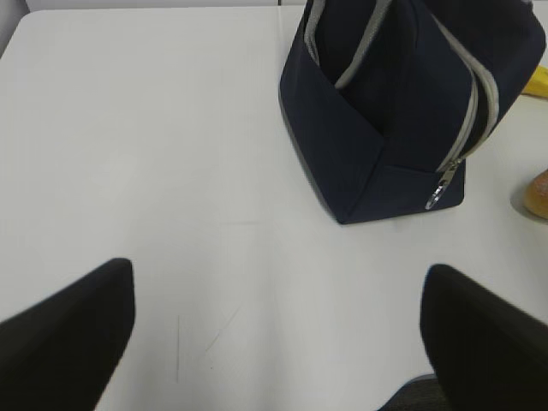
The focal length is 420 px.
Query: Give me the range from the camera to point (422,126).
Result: 32.6 cm
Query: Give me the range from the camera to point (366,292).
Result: 37.8 cm
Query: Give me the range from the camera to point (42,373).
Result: 6.4 cm
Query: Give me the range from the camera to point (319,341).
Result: 35.1 cm
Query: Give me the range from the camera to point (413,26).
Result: 30.1 cm
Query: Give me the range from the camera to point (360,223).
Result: 42.3 cm
